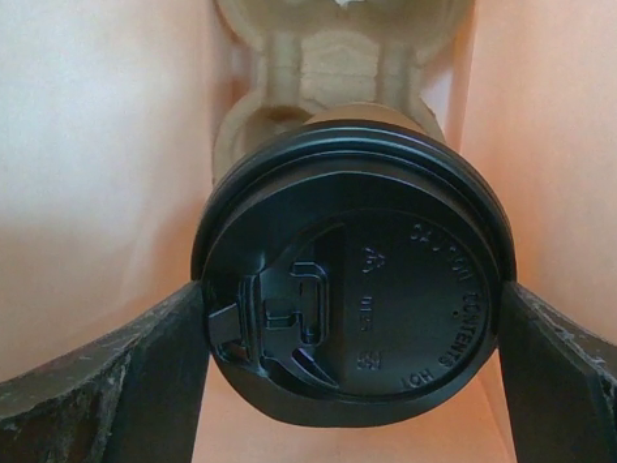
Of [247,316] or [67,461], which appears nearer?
[67,461]

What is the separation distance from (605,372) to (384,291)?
5.8cm

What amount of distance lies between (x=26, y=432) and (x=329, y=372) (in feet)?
0.28

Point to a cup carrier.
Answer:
(342, 20)

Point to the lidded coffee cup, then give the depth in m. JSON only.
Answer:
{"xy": [360, 252], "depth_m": 0.132}

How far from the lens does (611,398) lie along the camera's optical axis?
7.7 centimetres

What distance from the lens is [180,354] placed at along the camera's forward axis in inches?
4.73

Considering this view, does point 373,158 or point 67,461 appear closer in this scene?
point 67,461

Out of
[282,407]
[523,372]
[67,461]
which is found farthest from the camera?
[282,407]

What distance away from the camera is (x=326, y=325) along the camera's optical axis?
139mm

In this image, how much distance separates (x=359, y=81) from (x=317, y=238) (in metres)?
0.09

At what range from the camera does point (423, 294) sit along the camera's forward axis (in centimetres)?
13.4

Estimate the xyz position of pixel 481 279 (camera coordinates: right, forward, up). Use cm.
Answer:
(4.2, 13.2, -1.2)

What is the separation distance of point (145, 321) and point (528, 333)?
7.9cm

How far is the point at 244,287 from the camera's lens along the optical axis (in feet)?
0.45

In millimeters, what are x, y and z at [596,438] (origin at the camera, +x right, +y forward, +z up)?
(44, 81, -31)

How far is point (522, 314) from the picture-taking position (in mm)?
120

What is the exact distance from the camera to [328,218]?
12.9 cm

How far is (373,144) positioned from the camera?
0.13 metres
